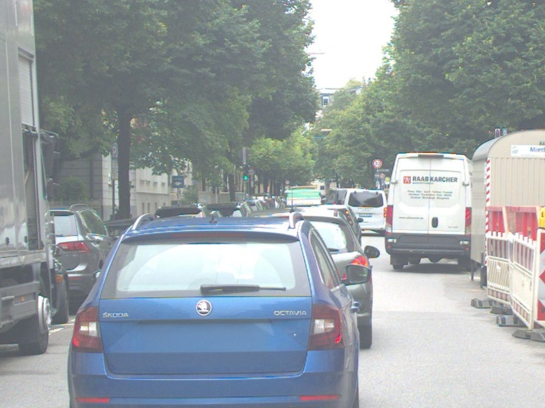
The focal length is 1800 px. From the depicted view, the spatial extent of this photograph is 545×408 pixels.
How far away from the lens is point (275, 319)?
32.6ft

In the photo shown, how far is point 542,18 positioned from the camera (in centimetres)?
4465

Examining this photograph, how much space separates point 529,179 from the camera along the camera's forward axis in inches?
1271

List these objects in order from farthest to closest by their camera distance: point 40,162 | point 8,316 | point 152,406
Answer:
point 40,162 → point 8,316 → point 152,406

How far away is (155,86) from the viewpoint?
140 ft

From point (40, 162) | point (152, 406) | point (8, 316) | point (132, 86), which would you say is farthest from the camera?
point (132, 86)

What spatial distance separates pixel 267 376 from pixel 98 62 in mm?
27250

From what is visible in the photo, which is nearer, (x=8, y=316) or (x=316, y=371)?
(x=316, y=371)

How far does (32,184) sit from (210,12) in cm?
1873

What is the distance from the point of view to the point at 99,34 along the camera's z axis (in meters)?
29.8

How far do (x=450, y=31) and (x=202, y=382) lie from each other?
40.1 metres

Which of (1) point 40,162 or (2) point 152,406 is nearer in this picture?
(2) point 152,406

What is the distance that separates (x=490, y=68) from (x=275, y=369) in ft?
116

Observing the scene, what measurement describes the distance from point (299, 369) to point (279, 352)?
0.15 metres

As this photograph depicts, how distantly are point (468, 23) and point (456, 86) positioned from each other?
5.71 ft

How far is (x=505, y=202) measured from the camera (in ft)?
106

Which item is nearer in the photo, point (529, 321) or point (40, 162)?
point (40, 162)

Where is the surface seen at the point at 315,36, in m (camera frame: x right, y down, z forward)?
(1.07, -4.14, 44.82)

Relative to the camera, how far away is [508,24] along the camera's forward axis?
44677mm

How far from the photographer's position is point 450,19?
45911 millimetres

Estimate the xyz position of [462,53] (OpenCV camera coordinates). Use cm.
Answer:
(481, -378, 4538)

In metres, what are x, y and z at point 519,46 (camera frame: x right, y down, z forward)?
(6.14, -3.88, 44.53)

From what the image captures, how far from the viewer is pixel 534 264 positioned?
2236 cm
